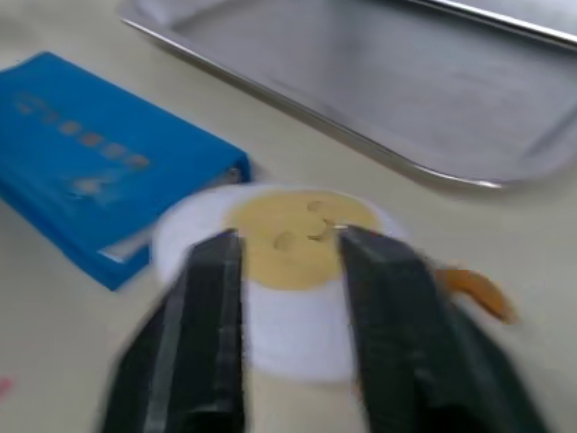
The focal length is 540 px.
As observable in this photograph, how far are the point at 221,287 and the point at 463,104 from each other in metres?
0.241

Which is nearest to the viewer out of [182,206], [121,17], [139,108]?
[182,206]

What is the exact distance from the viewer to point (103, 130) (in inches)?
10.19

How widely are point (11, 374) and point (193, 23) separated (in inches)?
10.77

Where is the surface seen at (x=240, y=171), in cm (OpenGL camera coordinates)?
(-2.2, 2.0, -24.4)

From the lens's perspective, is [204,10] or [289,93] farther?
[204,10]

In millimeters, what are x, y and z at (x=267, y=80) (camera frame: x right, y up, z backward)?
(-12, 76, -297)

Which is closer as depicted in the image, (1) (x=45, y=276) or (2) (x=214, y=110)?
(1) (x=45, y=276)

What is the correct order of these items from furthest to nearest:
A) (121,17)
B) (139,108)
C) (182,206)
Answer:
(121,17)
(139,108)
(182,206)

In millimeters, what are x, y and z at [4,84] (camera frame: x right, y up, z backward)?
(-164, 76, -294)

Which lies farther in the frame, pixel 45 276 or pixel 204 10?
pixel 204 10

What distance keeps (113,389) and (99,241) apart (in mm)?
157

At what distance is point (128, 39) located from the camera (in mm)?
362

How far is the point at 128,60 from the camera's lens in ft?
1.109

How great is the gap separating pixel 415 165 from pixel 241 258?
16.7cm

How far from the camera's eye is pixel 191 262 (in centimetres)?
8.2

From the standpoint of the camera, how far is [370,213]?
187 mm

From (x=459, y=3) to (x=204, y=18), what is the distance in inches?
7.01

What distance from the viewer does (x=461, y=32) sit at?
35.1 cm

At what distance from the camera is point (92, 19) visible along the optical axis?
0.388 metres

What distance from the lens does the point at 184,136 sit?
253 millimetres

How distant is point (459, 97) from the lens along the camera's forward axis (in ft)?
0.952

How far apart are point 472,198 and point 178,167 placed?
12.5 centimetres
